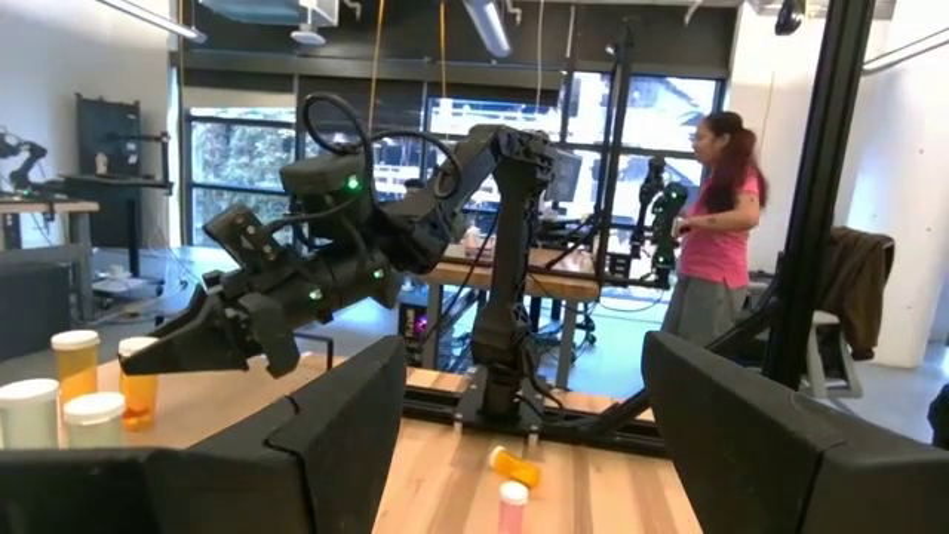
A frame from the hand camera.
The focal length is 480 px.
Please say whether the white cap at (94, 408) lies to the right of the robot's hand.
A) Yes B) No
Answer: B)
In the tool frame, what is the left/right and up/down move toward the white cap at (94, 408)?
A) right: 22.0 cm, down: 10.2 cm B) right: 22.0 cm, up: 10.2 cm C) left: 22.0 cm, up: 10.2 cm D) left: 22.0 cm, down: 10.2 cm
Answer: D)
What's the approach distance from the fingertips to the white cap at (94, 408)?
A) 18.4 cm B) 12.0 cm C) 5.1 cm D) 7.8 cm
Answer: B)
